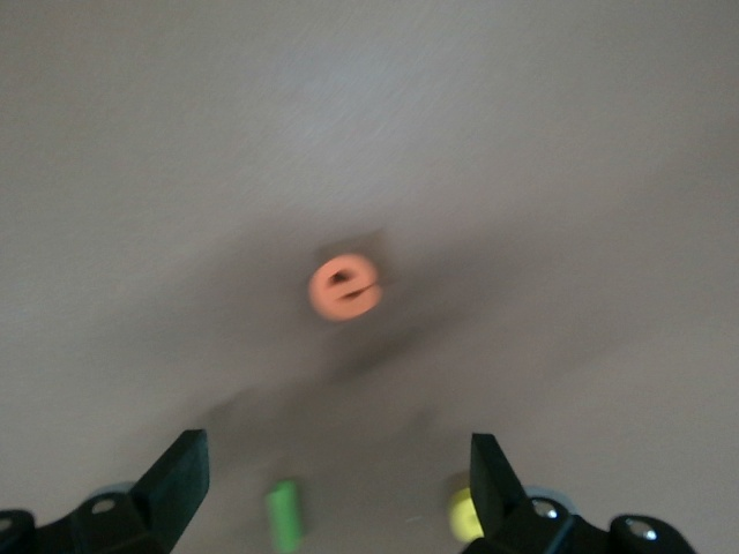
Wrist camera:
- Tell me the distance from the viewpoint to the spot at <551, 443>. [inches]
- Close to 8.1 inches.
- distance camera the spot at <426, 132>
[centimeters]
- It's 18.1 centimeters away.
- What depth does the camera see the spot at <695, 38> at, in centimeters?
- The camera is 17.9 centimeters from the spot at <695, 38>.
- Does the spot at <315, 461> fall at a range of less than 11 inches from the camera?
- Yes.
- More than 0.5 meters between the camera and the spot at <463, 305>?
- No.
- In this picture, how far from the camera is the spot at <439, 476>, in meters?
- Approximately 0.207 meters.
